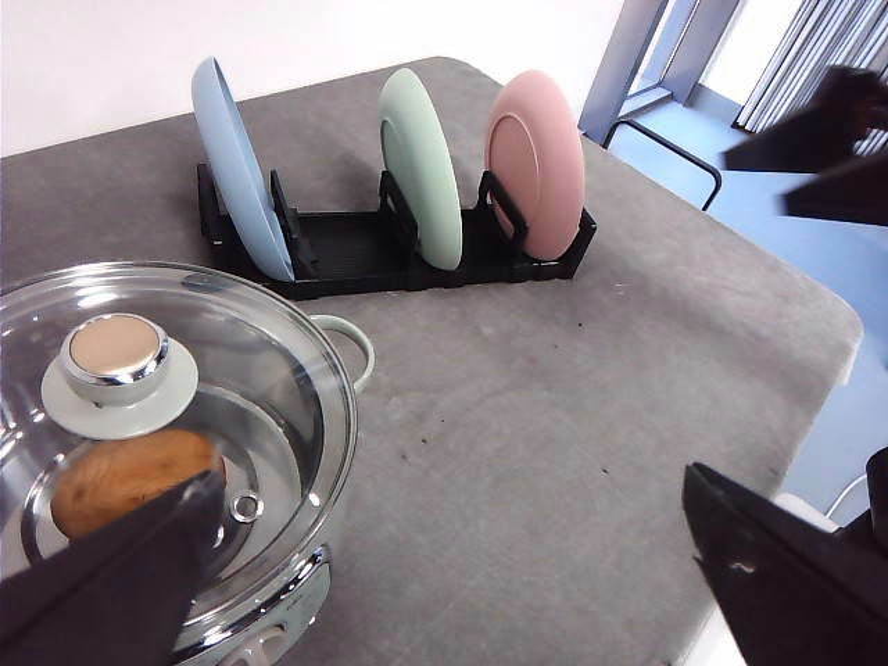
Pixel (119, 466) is 10 cm above the tabletop.
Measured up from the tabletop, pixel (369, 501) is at 0 cm.
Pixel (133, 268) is 14 cm above the tabletop.
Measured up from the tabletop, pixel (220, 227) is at 7 cm.
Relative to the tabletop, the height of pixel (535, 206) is 11 cm.
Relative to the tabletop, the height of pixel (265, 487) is 3 cm.
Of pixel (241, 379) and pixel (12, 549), pixel (12, 549) is lower.
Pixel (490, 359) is 0 cm above the tabletop.
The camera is 45 cm above the tabletop.
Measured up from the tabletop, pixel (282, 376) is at 10 cm.
